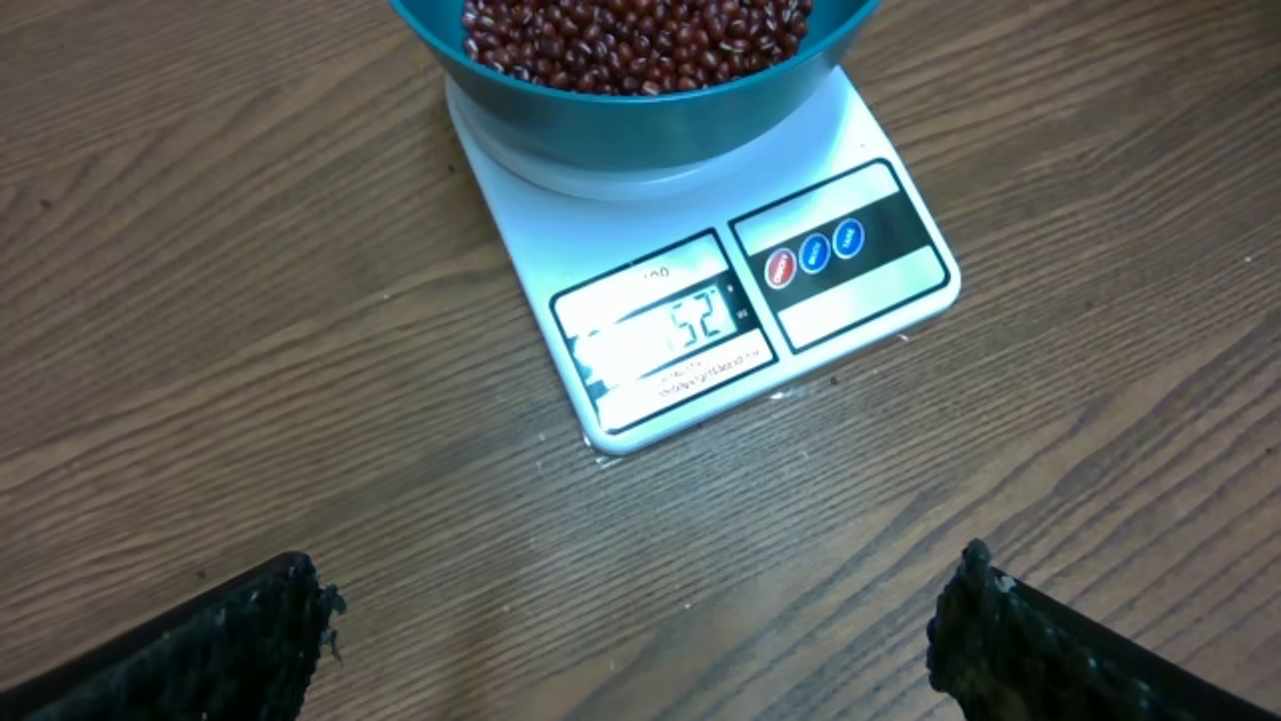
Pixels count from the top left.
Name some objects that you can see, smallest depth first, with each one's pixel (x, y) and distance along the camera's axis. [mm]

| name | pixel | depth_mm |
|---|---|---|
| teal bowl | [585, 131] | 186 |
| white digital kitchen scale | [665, 301] | 238 |

